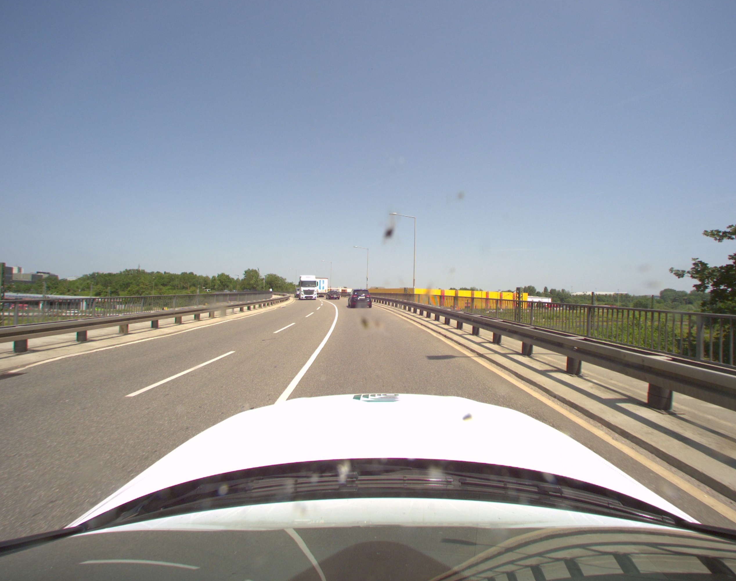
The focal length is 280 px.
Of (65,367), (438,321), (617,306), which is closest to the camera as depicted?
(65,367)

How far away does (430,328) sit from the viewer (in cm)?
1056

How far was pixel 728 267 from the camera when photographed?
8077mm

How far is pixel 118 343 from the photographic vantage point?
26.8 feet

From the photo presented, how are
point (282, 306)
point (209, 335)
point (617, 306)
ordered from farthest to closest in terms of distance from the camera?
point (282, 306)
point (209, 335)
point (617, 306)

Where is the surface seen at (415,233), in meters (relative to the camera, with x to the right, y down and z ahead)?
(4.67, -5.57, 27.56)

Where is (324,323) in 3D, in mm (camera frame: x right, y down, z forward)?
(-1895, 1432, 12446)

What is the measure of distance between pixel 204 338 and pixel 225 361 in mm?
3692

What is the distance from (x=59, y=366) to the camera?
19.4ft

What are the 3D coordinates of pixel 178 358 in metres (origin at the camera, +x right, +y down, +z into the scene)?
(-4.21, 1.49, 6.34)

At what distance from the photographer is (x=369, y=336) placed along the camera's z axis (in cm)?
903

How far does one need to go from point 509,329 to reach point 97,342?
10.7 metres

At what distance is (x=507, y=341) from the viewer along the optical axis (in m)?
7.44

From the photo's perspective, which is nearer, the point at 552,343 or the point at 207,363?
the point at 552,343

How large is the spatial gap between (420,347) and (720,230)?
35.9ft

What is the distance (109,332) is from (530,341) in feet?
39.8

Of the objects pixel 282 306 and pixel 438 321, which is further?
pixel 282 306

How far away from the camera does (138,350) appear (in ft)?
24.3

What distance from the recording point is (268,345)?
7.71 meters

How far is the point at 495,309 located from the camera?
12746 millimetres

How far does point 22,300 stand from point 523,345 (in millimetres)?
14289

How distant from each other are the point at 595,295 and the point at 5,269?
8852cm

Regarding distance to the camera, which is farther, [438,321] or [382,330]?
[438,321]
